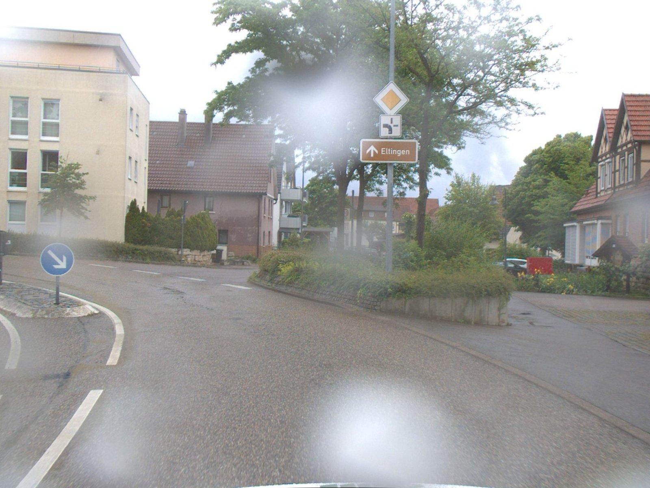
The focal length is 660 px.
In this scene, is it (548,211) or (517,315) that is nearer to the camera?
(517,315)

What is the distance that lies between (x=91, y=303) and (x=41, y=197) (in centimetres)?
2547

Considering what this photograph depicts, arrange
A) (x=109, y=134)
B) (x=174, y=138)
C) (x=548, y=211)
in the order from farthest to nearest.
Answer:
(x=174, y=138), (x=548, y=211), (x=109, y=134)

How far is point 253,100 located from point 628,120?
62.0ft

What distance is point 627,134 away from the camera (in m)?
31.8

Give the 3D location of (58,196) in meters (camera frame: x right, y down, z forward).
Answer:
(-13.15, -2.22, 32.66)

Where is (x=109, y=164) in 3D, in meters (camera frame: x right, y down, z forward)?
(-12.24, -4.29, 37.43)

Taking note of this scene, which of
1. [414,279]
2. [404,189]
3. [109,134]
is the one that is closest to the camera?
[414,279]

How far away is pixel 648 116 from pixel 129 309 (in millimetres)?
27031

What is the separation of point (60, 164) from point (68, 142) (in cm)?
125

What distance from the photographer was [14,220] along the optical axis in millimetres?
37037

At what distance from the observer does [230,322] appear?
1185 cm

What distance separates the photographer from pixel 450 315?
533 inches

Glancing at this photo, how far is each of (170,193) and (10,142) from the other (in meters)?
14.7

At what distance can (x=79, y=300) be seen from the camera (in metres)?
13.3

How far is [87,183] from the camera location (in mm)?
37253

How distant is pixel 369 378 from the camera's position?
7.25 meters

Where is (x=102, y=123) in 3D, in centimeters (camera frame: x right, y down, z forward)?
(-1259, -651, 3735)

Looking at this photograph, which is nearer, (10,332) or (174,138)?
(10,332)

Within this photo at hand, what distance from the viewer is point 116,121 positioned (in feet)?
123

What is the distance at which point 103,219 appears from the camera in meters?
37.4

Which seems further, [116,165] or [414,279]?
[116,165]

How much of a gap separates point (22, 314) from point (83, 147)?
27.2m
